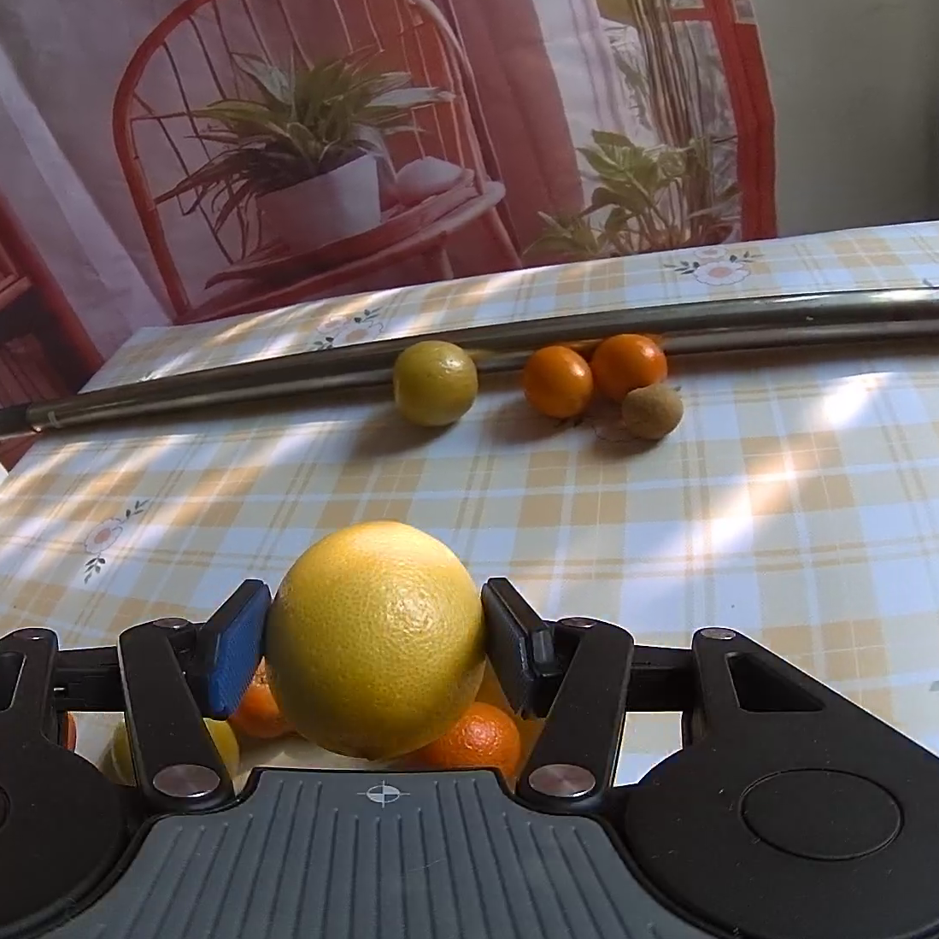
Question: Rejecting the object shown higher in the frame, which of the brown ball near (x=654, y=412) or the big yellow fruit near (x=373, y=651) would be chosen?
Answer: the big yellow fruit

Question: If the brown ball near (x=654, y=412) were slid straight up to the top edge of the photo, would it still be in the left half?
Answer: no

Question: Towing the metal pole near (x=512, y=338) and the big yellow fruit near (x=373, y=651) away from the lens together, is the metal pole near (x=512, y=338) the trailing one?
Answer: no

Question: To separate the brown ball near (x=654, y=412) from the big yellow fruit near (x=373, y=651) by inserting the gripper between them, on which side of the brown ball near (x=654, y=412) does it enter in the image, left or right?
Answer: left

